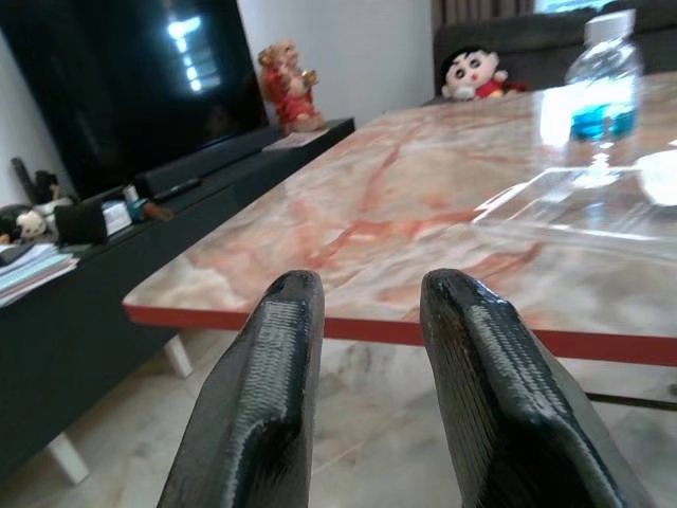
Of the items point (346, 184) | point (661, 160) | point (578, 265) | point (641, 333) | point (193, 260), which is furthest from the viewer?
point (346, 184)

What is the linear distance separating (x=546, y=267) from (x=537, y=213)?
92 mm

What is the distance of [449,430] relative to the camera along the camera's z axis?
0.271ft

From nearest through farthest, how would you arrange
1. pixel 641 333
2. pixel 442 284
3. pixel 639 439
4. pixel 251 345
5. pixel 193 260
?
pixel 251 345 → pixel 442 284 → pixel 641 333 → pixel 193 260 → pixel 639 439

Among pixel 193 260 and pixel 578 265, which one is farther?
pixel 193 260

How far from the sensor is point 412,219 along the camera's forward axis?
41.1 cm

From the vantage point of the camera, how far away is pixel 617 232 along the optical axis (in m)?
0.305

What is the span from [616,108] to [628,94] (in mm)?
15

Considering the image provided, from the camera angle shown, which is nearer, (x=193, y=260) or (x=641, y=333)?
(x=641, y=333)

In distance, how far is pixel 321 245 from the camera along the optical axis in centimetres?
39.6

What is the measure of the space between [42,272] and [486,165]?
0.900m

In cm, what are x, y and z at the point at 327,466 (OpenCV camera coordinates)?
(-3.4, 52.9, 106.4)

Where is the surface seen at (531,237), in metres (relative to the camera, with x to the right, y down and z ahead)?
(0.146, -0.012, 0.327)

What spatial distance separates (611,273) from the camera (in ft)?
0.867

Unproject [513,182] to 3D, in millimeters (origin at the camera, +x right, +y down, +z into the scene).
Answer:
(181, -74, 448)

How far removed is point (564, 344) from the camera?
23.6 cm

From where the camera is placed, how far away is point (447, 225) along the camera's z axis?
37.9cm

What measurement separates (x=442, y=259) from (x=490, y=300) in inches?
9.84

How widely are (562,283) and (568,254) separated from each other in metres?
0.038

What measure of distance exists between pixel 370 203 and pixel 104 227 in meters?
0.878

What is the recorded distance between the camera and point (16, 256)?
918 mm

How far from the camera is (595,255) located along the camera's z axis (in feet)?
0.940
